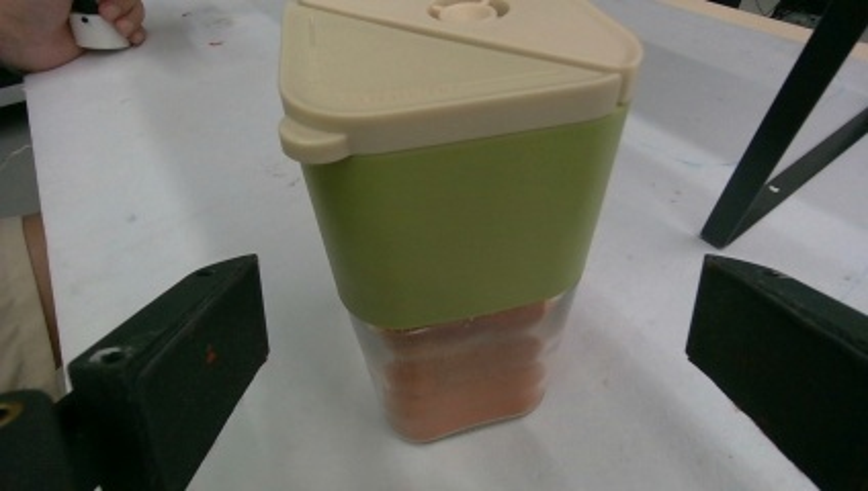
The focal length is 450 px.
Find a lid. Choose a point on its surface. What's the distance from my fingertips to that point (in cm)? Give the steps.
Where the fingertips would meet: pixel (468, 271), depth ≈ 11.2 cm
Lid: pixel (410, 74), depth ≈ 6.9 cm
Forward = object depth - fingertip depth = 6.9 - 11.2 = -4.3 cm
Right of the fingertips ≈ -1.2 cm
Down from the fingertips ≈ -3.3 cm
Total distance = sqrt(forward^2 + right^2 + down^2) = sqrt((-4.3)^2 + (-1.2)^2 + (-3.3)^2) = 5.6 cm
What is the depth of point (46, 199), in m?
0.25
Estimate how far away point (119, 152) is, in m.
0.28
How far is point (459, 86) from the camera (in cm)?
6.6
